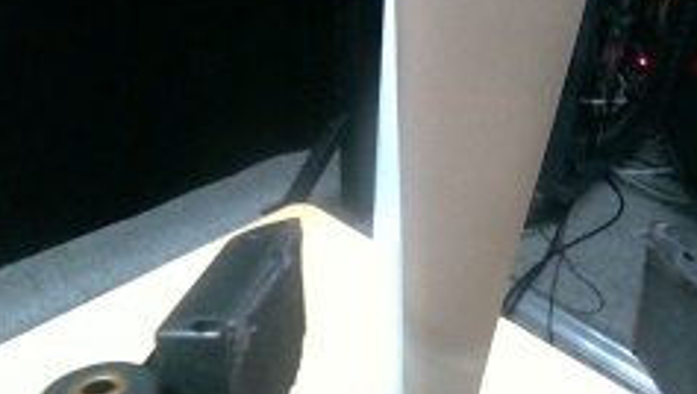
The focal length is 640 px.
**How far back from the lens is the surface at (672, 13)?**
1.67 m, roughly.

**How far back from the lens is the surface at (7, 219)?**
1.38 m, roughly.

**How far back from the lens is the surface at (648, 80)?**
1.75 m, roughly.

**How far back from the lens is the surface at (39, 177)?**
1.39 m, roughly.

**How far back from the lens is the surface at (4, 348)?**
0.52 m, roughly.

